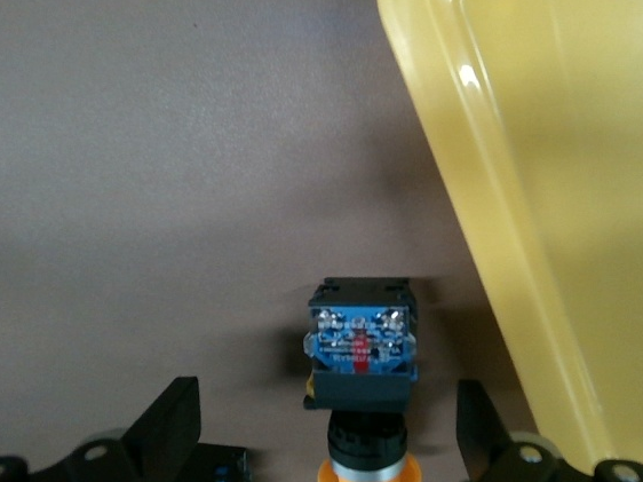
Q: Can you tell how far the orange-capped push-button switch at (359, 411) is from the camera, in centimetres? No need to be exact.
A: 15 centimeters.
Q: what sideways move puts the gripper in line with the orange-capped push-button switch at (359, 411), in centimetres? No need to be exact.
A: 1 centimeter right.
